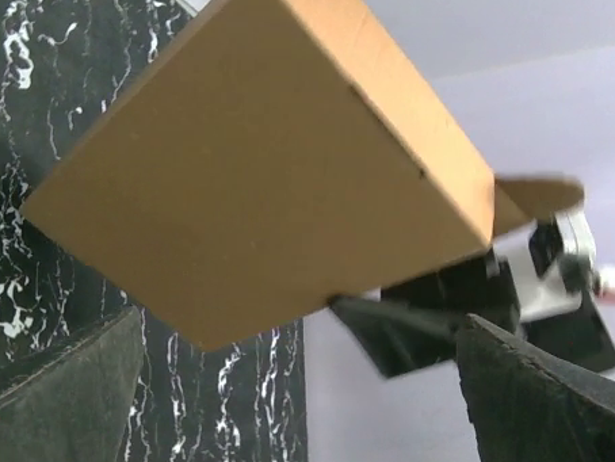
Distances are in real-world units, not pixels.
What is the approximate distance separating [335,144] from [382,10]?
0.544 metres

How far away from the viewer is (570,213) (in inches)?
14.13

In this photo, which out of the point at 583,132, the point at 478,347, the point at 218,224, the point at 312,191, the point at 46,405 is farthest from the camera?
the point at 583,132

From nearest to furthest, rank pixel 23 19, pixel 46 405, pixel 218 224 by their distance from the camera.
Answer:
pixel 46 405 < pixel 218 224 < pixel 23 19

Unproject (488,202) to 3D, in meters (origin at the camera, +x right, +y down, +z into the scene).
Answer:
(0.104, -0.016, 0.308)

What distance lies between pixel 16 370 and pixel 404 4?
0.731 m

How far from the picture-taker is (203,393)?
58.1cm

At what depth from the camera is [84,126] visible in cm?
46.9

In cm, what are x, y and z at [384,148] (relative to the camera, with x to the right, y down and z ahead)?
(3.7, -4.0, 26.0)

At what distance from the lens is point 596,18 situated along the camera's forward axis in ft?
2.546

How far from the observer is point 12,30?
41.3cm

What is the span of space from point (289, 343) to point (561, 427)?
730 millimetres

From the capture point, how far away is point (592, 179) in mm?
796

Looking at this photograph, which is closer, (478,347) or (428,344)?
(478,347)

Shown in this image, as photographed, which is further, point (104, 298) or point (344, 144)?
point (104, 298)

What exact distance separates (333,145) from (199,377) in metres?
0.396

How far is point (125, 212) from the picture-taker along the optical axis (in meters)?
0.318

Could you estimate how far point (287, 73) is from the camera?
0.782ft

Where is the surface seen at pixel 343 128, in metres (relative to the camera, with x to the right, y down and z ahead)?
(0.017, -0.049, 0.255)

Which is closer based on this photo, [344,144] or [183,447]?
[344,144]

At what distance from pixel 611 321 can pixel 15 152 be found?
0.749 metres

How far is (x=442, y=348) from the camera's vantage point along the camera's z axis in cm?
35.5

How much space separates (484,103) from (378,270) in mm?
650
